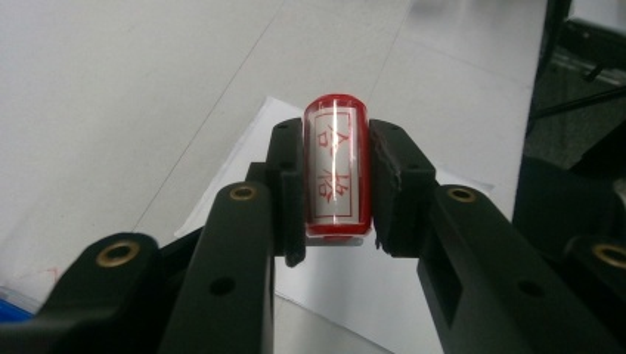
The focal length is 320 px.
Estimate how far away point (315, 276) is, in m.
0.17
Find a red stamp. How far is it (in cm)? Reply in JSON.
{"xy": [337, 171], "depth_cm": 10.2}
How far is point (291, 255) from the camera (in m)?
0.09
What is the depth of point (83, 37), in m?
0.23
